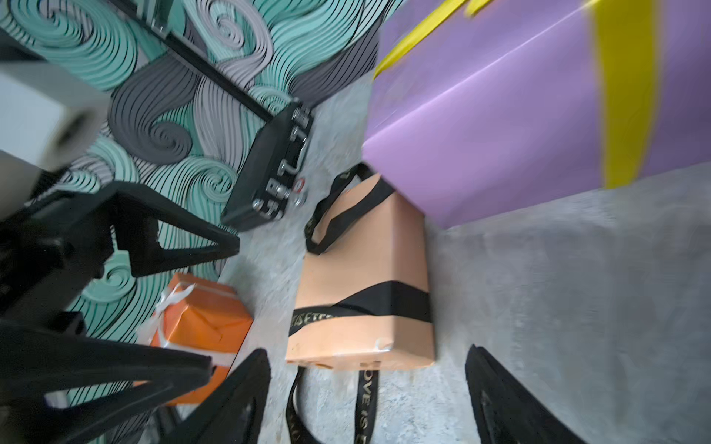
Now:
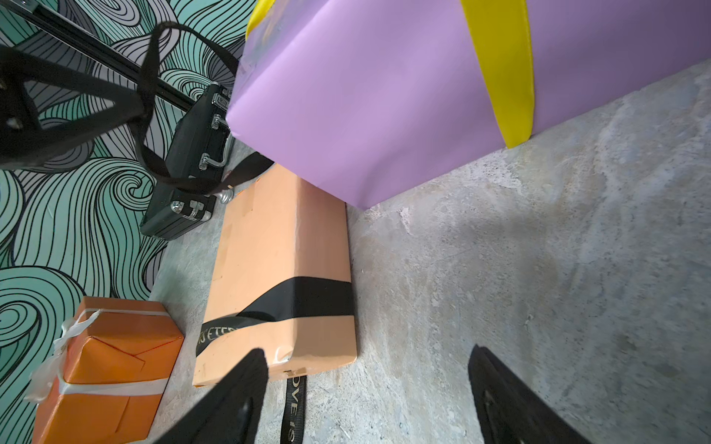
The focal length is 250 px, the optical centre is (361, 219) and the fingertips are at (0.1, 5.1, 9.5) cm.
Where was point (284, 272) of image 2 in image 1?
[382, 274]
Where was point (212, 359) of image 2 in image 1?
[307, 340]
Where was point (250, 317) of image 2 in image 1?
[348, 308]
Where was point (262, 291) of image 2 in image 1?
[359, 288]
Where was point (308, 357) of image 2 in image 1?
[402, 352]
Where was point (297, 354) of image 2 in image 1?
[396, 347]
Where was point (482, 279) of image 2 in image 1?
[571, 308]
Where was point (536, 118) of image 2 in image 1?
[643, 167]
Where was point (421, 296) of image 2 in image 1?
[504, 315]
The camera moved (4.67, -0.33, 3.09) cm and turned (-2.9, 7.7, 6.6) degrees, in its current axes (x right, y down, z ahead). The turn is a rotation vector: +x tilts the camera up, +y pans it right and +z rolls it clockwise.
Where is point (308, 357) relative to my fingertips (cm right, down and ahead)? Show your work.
Match in image 1: (402, 352)
Lens distortion: small
With the camera's turn undone = (402, 352) rotated by (2.9, -7.7, -6.6) degrees = (381, 331)
Disparity in x = 381 - 308 = 73 px
Pixels from centre = 381 - 361 = 20 px
Depth = (focal length * move right - pixels from centre * move ahead) / disparity = (250 * 4.67 - 20 * 3.09) / 73 = (1167.5 - 61.8) / 73 = 1105.7 / 73 = 15.1 cm
Right of the camera: about -3.2 cm
Down from the camera: about 7.8 cm
Offset = (right, down, depth) - fingertips = (-3.2, 7.8, 15.1) - (0.1, 5.1, 9.5) = (-3.3, 2.7, 5.6) cm
Would the fingertips close on that exact spot? no
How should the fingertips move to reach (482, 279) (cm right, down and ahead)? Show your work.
Match in image 1: (571, 308)
Lens distortion: small
With the camera's turn undone = (571, 308) rotated by (2.9, -7.7, -6.6) degrees = (524, 266)
Disparity in x = 524 - 482 = 42 px
Pixels from centre = 524 - 361 = 163 px
Depth = (focal length * move right - pixels from centre * move ahead) / disparity = (250 * 4.67 - 163 * 3.09) / 42 = (1167.5 - 503.67) / 42 = 663.83 / 42 = 15.8 cm
Right of the camera: about 7.7 cm
Down from the camera: about 3.6 cm
Offset = (right, down, depth) - fingertips = (7.7, 3.6, 15.8) - (0.1, 5.1, 9.5) = (7.6, -1.5, 6.3) cm
Would the fingertips close on that exact spot? no
